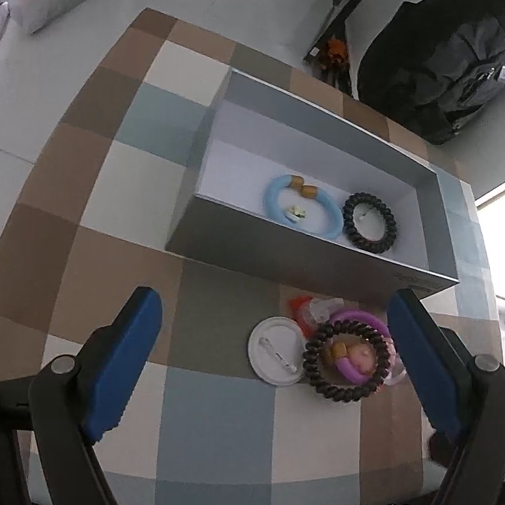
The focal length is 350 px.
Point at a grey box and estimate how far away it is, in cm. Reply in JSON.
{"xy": [259, 133], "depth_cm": 23.2}
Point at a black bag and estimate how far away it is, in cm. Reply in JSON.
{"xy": [443, 57], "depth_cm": 45.9}
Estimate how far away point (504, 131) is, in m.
0.47
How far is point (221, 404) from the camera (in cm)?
15.7
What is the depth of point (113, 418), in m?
0.07
